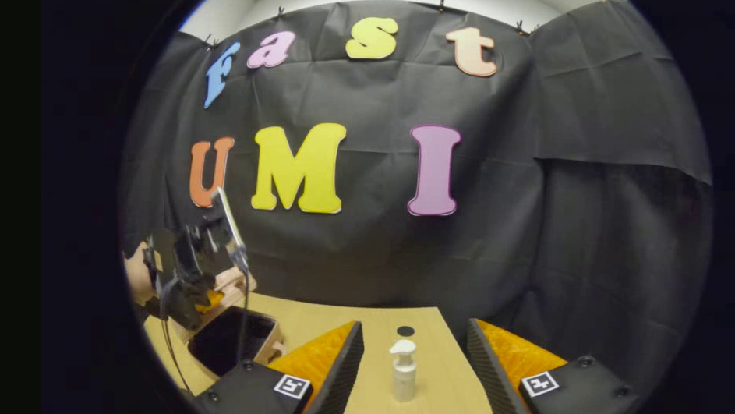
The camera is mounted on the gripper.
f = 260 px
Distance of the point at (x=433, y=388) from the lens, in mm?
Roughly 428 millimetres.
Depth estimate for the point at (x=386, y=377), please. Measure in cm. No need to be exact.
48 centimetres or so.
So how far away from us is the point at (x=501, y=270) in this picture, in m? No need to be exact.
It's 0.80 metres away.
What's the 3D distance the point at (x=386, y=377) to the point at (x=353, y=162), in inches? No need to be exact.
Around 27 inches, point to point.
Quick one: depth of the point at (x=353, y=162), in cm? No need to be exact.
The depth is 78 centimetres.
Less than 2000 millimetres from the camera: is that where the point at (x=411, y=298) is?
yes
